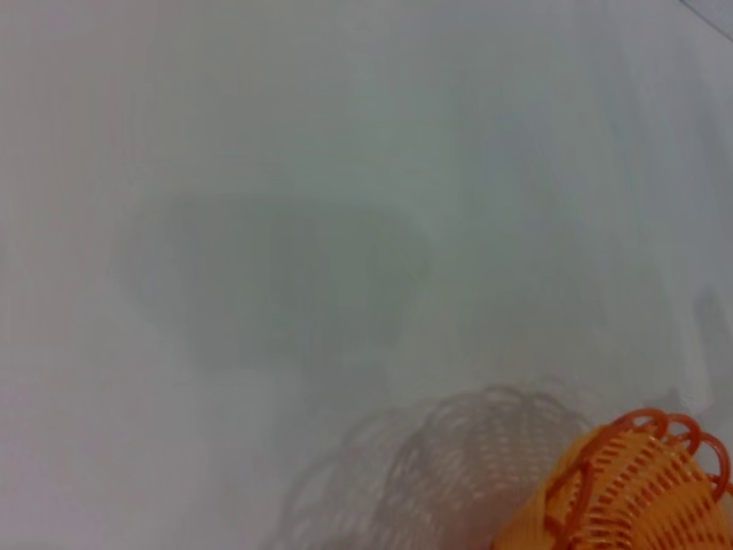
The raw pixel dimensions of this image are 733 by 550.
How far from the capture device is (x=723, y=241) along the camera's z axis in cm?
49.2

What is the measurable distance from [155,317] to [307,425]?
0.056 meters

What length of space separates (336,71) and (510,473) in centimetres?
16.4

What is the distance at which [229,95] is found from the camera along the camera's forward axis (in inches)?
8.55

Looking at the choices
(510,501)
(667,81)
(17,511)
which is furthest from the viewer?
(667,81)

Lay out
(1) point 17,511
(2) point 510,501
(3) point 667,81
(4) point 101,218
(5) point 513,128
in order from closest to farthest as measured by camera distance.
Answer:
(1) point 17,511 < (4) point 101,218 < (2) point 510,501 < (5) point 513,128 < (3) point 667,81

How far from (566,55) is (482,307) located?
191 millimetres

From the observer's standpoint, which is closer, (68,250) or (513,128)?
(68,250)

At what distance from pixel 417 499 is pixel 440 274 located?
0.084 m

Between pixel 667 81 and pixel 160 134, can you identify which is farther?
pixel 667 81

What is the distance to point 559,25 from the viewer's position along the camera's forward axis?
39.9 centimetres

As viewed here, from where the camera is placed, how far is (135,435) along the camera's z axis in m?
0.169

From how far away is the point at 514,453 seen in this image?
0.272 metres

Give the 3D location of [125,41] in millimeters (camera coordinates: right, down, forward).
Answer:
(-65, -66, 196)

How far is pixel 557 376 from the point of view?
30.6 centimetres

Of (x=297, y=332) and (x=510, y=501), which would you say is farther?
(x=510, y=501)

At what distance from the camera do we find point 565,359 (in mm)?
314

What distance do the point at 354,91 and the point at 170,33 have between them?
75mm

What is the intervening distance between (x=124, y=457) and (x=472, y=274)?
160mm

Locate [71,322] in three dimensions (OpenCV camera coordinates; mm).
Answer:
(-68, 10, 165)

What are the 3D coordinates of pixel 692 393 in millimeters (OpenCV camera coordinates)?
(187, 65, 396)

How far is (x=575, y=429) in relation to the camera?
30.5cm

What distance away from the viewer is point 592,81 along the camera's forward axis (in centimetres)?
41.2
